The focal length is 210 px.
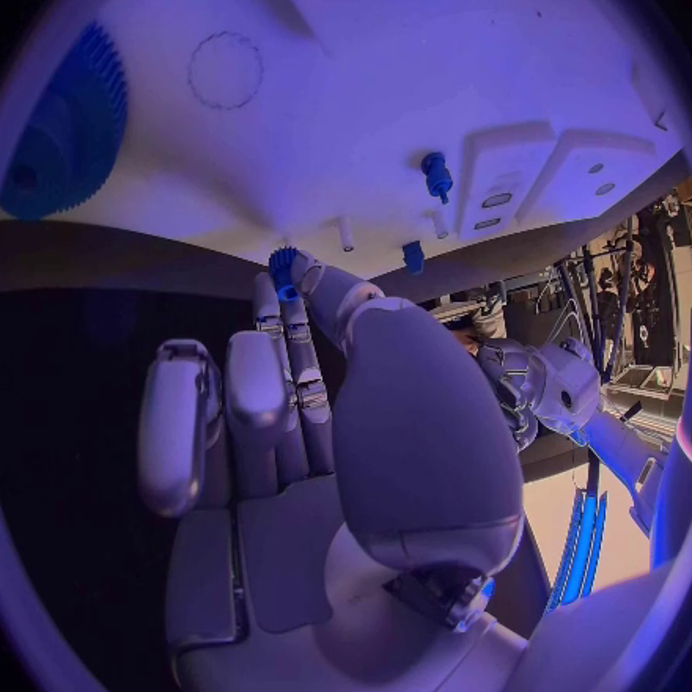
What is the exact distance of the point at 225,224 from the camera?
103mm

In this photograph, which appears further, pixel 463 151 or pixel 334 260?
pixel 334 260

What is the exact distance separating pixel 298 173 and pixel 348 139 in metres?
0.028

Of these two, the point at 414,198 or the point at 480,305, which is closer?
the point at 414,198

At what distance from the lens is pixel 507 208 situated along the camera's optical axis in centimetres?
12.9

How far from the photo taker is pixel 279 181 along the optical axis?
8.9 cm

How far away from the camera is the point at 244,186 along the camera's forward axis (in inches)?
3.30

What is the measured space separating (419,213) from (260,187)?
0.114 metres

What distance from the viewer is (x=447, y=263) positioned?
291 mm

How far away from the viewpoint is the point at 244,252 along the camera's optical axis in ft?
0.458

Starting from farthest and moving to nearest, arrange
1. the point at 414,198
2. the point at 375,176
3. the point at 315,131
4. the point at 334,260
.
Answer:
the point at 334,260 > the point at 414,198 > the point at 375,176 > the point at 315,131

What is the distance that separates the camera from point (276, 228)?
0.412ft

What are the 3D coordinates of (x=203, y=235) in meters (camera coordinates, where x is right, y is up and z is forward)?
(-0.086, 0.054, 0.104)

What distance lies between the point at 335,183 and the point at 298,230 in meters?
0.044

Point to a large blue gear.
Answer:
(68, 123)

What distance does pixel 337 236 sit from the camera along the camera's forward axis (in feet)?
0.517

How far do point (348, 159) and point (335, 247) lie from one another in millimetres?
89

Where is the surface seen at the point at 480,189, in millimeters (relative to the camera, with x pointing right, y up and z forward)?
(87, 81, 107)
